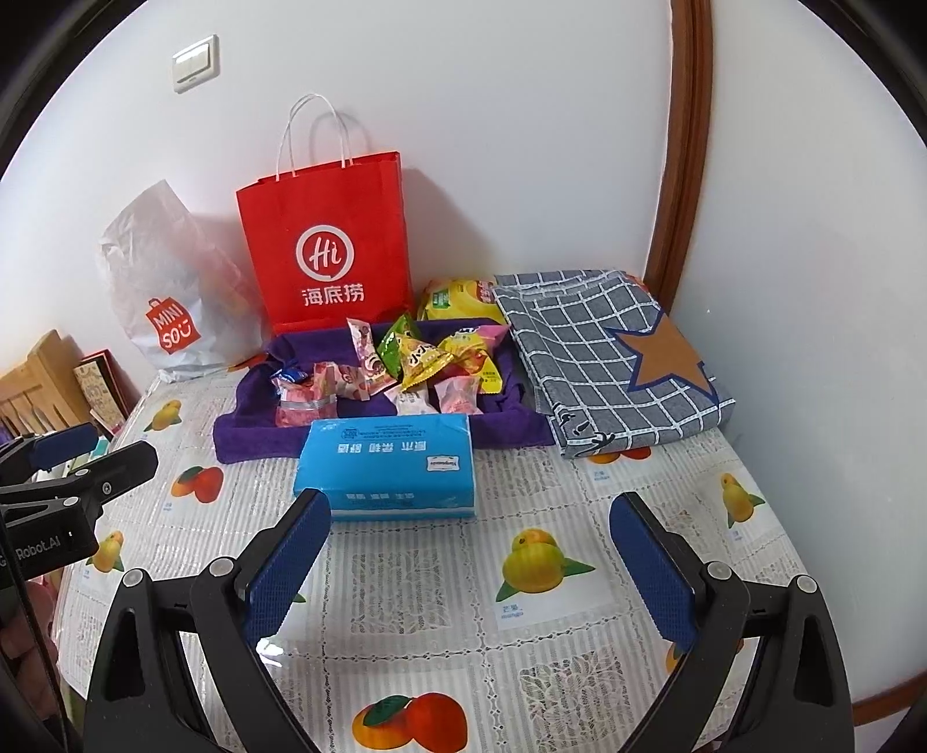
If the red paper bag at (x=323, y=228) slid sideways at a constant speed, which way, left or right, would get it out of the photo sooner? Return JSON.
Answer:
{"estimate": "left"}
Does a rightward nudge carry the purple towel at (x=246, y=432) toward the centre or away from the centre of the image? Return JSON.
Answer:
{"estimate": "toward the centre"}
